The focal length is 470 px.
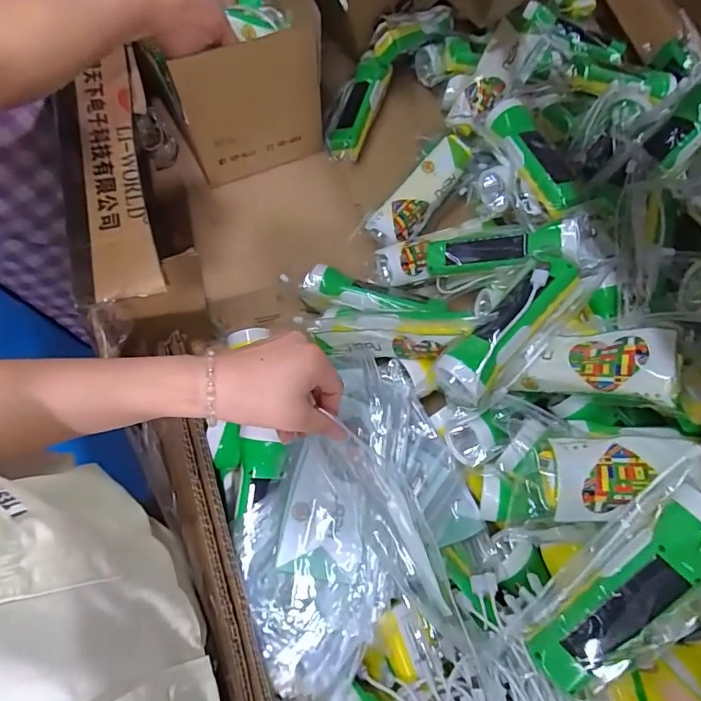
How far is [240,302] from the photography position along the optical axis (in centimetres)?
61.3

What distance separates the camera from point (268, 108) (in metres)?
0.584

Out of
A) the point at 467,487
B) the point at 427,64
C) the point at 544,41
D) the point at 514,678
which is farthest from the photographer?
the point at 427,64

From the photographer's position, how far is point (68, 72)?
392 mm

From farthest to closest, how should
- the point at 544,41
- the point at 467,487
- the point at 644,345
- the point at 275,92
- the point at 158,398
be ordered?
the point at 544,41 > the point at 275,92 > the point at 467,487 > the point at 644,345 > the point at 158,398

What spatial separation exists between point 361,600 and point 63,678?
25.9cm

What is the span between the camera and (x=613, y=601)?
1.059 ft

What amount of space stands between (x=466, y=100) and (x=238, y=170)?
0.327 meters

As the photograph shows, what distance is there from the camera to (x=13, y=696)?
0.169 meters

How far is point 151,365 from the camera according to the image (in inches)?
12.59

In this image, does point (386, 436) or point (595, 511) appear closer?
point (595, 511)

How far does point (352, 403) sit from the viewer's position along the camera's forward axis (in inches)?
18.84

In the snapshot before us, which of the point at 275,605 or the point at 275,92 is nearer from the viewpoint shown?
the point at 275,605

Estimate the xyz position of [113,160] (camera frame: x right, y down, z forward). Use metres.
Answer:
(-0.229, -0.183, 0.458)

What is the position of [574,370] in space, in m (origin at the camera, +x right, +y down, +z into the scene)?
(0.200, 0.018, 0.419)

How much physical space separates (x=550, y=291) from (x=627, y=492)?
19.1 centimetres

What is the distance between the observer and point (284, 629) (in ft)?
1.314

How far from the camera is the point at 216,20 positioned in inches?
19.04

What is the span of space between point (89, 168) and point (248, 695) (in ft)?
1.562

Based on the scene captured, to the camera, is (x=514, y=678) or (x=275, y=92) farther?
(x=275, y=92)

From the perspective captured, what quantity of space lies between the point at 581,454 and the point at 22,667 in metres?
0.349

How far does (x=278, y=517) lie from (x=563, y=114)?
57.0cm

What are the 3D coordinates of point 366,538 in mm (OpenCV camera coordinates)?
(14, 168, 420)
